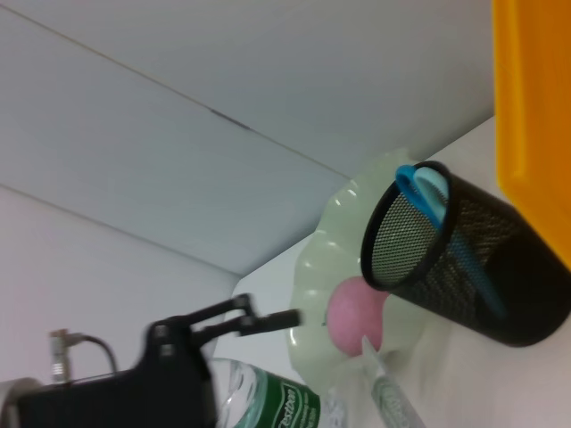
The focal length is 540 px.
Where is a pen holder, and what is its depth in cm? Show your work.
Position in the image: (464, 259)
Opposite edges: (447, 319), (498, 199)
Apparent size = √((498 − 447)² + (319 − 199)²) = 130 px
Actual size ≈ 7.6 cm
Depth = focal length × actual size / apparent size = 540 × 7.6 / 130 = 31.6 cm
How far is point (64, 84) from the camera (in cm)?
58.6
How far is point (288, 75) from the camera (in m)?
0.492
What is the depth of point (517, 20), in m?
0.276
